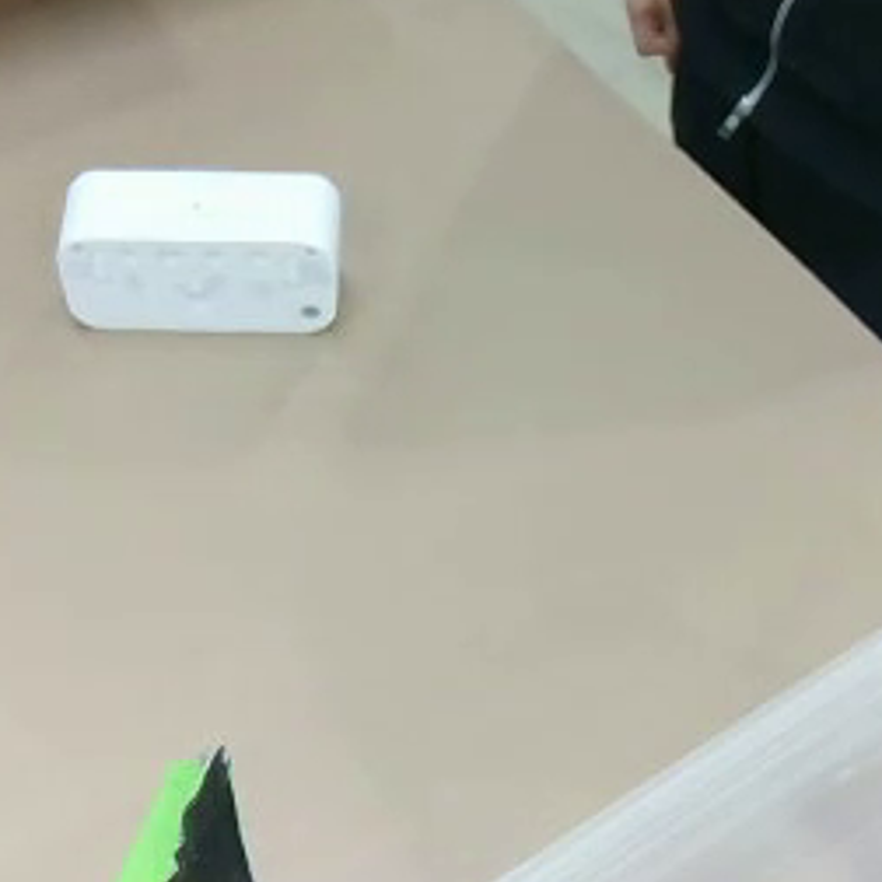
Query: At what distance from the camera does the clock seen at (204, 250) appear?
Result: 57.9 cm
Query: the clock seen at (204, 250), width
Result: 7.8 cm
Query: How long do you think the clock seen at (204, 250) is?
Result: 13.6 cm
